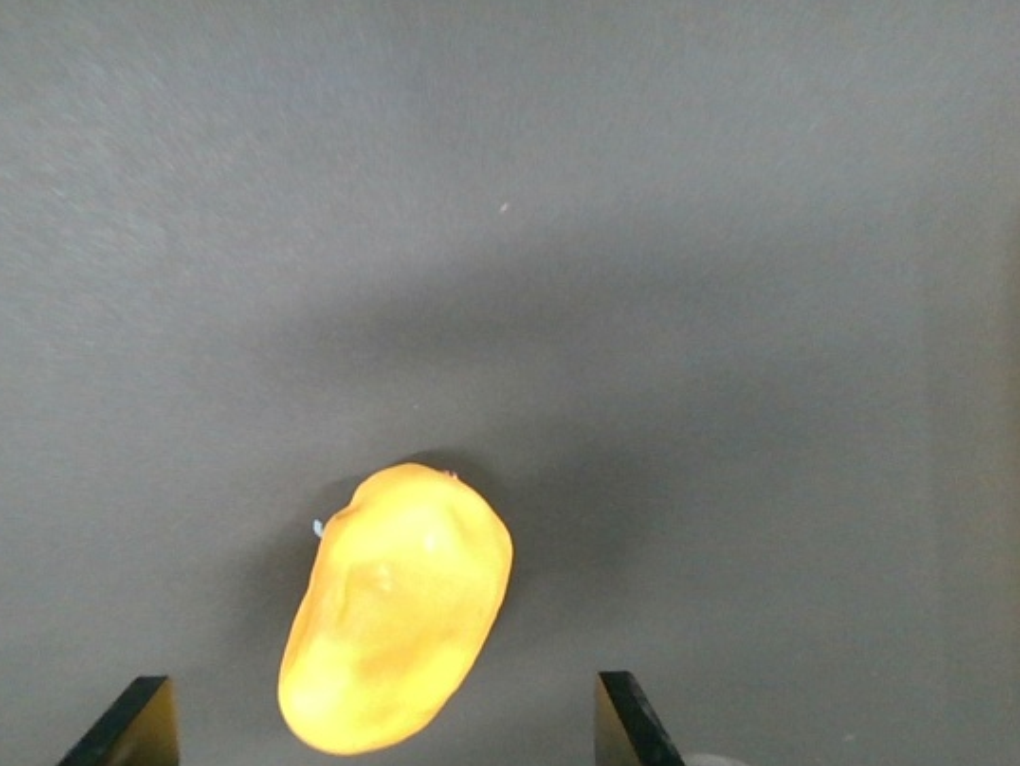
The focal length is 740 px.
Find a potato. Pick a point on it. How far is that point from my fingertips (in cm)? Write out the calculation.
Where the fingertips would meet: at (388, 724), depth ≈ 16.4 cm
Potato: at (395, 605), depth ≈ 21.1 cm
Forward = object depth - fingertip depth = 21.1 - 16.4 = 4.7 cm
Right of the fingertips ≈ -0.1 cm
Down from the fingertips ≈ -1.7 cm
Distance = √(forward² + right² + down²) = √(4.7² + (-0.1)² + (-1.7)²) = 5.0 cm
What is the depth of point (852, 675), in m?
0.295
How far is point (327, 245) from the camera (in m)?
0.228
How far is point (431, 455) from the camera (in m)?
0.250
